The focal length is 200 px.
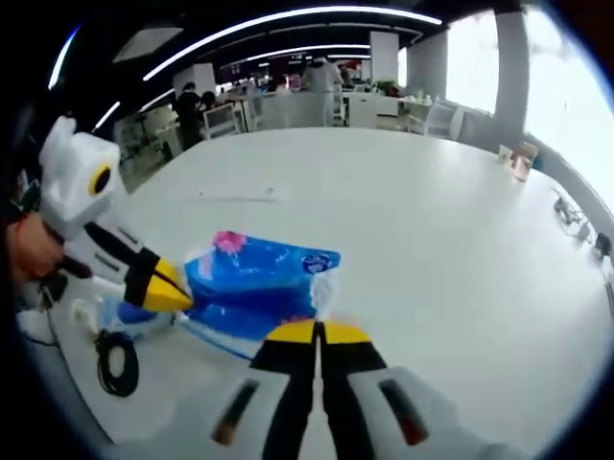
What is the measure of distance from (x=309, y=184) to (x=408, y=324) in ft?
1.113

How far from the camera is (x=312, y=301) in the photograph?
12.9cm

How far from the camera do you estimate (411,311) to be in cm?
20.7

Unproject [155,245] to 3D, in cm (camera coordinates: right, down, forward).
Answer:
(-33.8, 2.7, 32.5)

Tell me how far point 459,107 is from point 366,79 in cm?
354.6

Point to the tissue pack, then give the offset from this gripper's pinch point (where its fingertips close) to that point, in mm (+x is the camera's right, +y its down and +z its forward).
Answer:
(254, 287), offset (-57, -14, 14)

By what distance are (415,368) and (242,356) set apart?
0.564 feet

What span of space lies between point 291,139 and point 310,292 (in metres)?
0.714

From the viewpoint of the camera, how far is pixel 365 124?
254.2 cm

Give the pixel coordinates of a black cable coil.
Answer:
[115,362]

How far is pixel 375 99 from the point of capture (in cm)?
228.4

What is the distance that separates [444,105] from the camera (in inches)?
68.22

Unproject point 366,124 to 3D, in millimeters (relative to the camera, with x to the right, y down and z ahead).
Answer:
(726, -1578, 2542)

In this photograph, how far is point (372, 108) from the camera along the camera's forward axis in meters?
2.380

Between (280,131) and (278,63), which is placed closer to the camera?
(280,131)

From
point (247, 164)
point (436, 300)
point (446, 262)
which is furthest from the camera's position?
point (247, 164)

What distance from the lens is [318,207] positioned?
36.7 centimetres

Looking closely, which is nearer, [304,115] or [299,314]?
[299,314]

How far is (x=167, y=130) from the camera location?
9.612 feet
